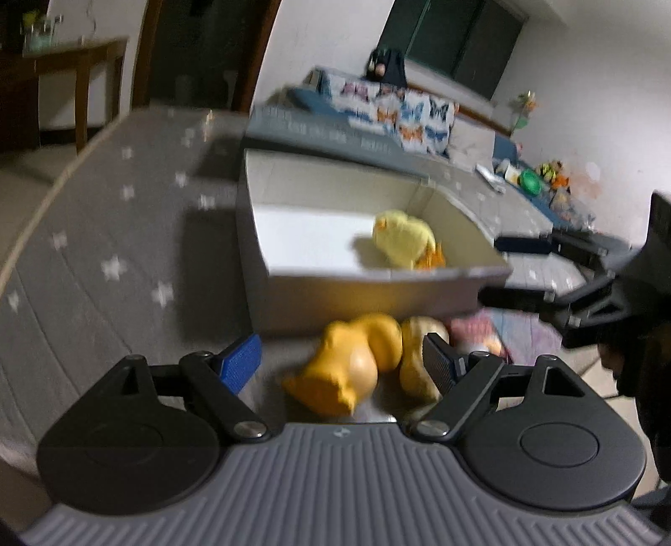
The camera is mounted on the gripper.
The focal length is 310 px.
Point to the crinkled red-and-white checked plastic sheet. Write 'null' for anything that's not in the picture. null
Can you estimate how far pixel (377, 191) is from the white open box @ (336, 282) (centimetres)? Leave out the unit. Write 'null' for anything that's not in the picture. 23.6
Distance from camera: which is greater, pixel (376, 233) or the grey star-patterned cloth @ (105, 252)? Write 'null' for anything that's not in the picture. pixel (376, 233)
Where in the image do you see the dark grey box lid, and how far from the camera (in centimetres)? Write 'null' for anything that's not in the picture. (319, 130), 46.5cm
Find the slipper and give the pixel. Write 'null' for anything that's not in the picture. null
